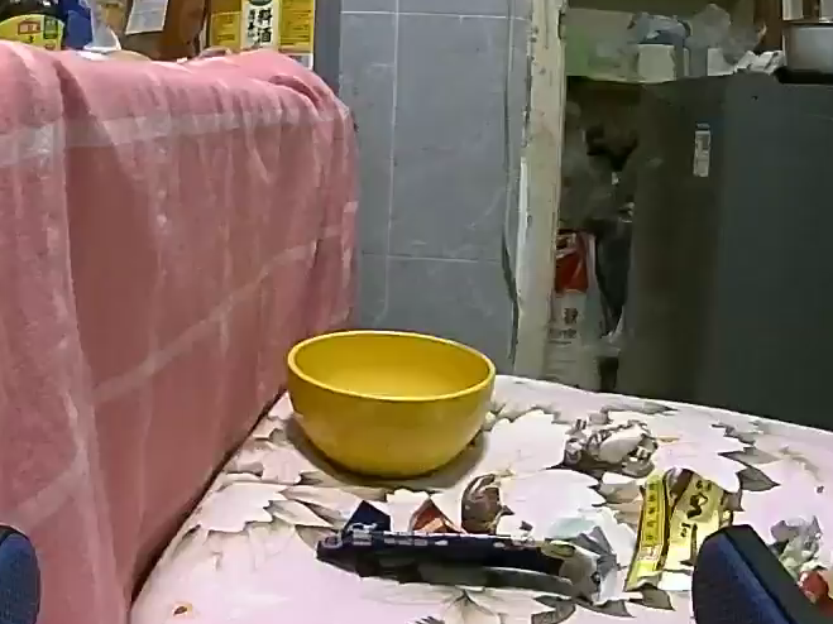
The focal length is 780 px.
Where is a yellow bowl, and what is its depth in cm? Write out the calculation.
Pixel: (392, 403)
Endpoints: (292, 404), (488, 404)
Span in pixels = 488 - 292 = 196 px
Actual span ≈ 12.2 cm
Depth = focal length · actual span / span in pixels = 780 · 12.2 / 196 = 48.6 cm
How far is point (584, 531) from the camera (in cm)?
40.1
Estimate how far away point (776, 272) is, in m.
1.22
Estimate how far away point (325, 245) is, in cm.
69.6
